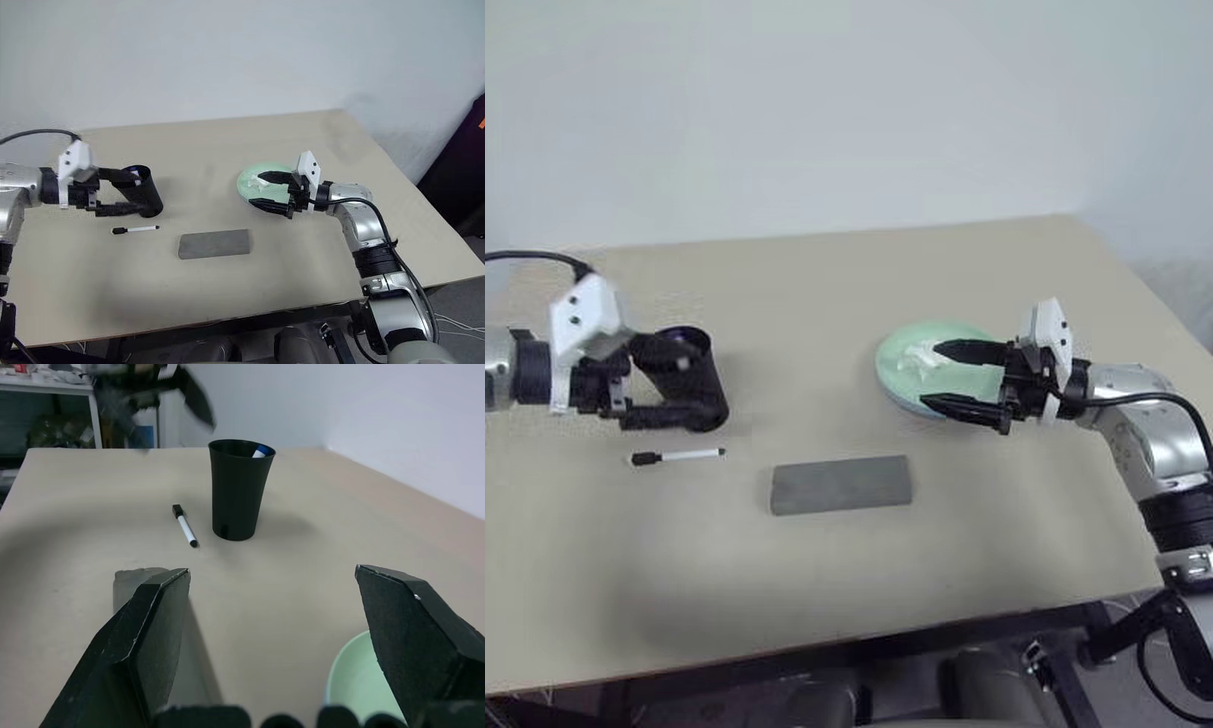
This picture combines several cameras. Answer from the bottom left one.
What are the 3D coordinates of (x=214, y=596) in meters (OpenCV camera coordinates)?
(-0.022, 0.049, 0.289)

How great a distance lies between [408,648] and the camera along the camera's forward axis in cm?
7.2

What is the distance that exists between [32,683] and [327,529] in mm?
379

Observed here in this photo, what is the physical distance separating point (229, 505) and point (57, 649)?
0.711ft

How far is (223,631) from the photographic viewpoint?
0.253 meters

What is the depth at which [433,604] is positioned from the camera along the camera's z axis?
69 millimetres

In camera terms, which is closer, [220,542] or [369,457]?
[220,542]

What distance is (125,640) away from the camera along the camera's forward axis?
0.207 ft

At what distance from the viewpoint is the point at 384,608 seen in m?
0.084

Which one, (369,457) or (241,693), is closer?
(241,693)

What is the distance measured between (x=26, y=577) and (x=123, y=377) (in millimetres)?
214

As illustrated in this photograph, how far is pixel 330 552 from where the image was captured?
38.4 centimetres

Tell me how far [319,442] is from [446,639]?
0.931m

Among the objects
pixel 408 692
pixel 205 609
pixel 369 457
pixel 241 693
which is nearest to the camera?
pixel 408 692

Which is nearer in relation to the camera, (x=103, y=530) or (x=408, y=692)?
(x=408, y=692)

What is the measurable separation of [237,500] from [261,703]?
0.211 meters

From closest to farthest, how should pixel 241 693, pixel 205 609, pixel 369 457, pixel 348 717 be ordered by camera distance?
pixel 348 717
pixel 241 693
pixel 205 609
pixel 369 457

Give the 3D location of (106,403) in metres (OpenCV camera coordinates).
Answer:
(-0.125, -0.136, 0.280)

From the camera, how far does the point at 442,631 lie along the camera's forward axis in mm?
63

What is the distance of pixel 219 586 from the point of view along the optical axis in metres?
0.302

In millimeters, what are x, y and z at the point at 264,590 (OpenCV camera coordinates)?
(28, 47, 304)

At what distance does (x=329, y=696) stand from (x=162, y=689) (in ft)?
0.458

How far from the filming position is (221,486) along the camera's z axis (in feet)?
1.109
